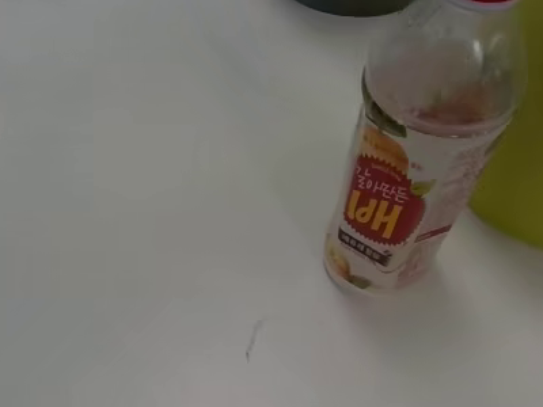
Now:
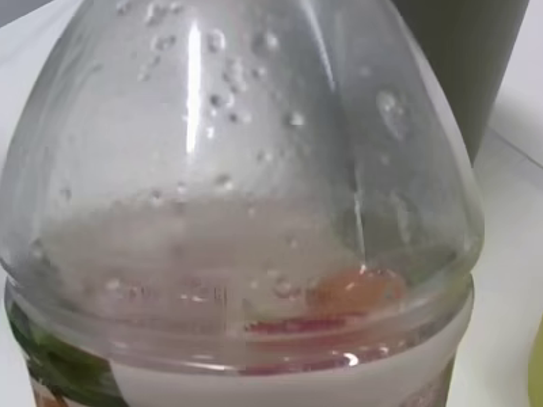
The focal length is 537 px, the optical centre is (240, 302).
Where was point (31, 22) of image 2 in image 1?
out of view
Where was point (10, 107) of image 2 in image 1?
out of view
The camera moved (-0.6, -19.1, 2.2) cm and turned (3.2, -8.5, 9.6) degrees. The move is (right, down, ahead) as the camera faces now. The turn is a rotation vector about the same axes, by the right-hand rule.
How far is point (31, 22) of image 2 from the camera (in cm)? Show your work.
Match in image 1: out of view, so can't triangulate
Depth by eye ≈ 78.6 cm
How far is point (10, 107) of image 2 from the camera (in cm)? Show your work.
Match in image 1: out of view, so can't triangulate
Depth by eye ≈ 66.6 cm
